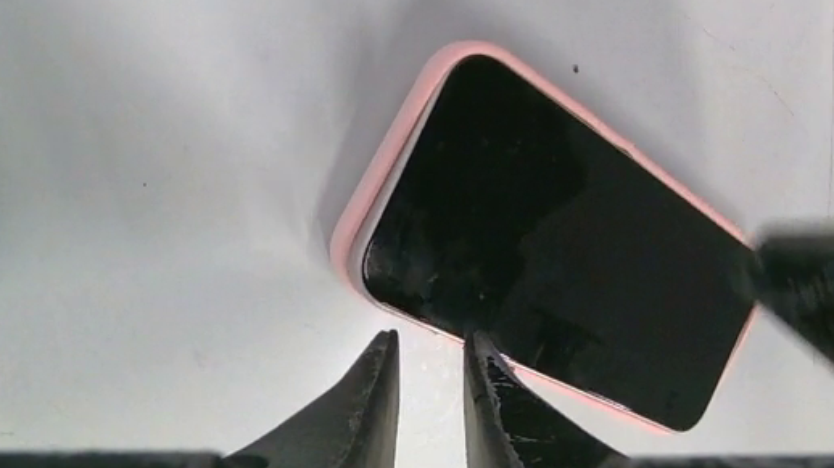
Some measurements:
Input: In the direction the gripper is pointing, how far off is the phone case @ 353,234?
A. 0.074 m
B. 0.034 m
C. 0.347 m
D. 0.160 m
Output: B
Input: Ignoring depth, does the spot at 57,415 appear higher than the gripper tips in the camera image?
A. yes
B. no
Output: B
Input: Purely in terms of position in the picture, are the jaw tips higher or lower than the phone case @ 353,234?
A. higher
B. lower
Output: B
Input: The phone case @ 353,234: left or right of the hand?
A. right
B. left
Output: B
